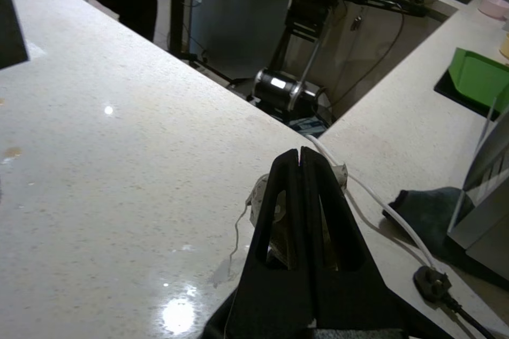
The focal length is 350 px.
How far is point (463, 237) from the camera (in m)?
0.416
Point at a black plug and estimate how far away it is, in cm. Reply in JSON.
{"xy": [433, 284], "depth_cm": 39.3}
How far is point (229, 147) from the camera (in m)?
0.506
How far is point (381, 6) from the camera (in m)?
1.267
